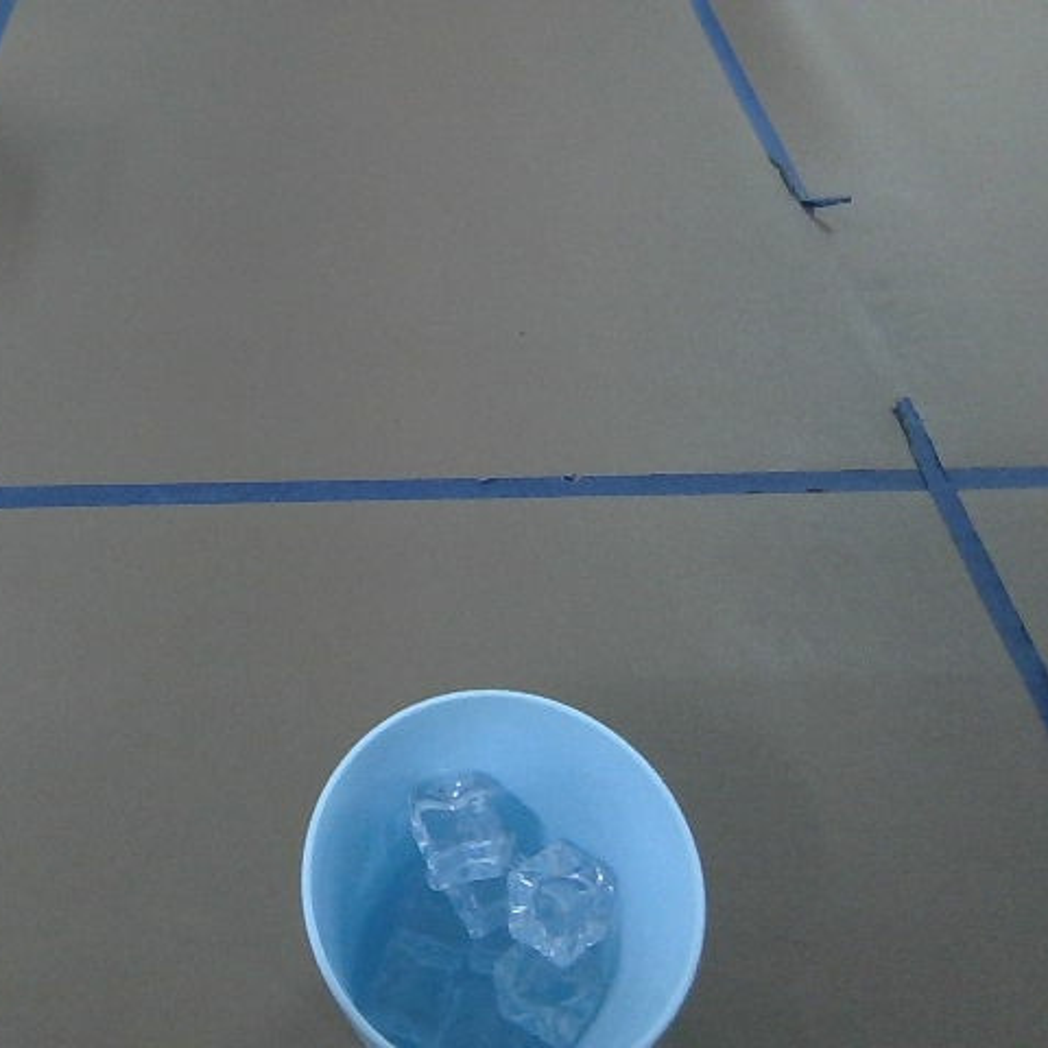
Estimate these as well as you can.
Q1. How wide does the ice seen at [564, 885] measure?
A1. 2.5 centimetres

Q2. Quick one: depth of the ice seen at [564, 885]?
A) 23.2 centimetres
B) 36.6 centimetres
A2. A) 23.2 centimetres

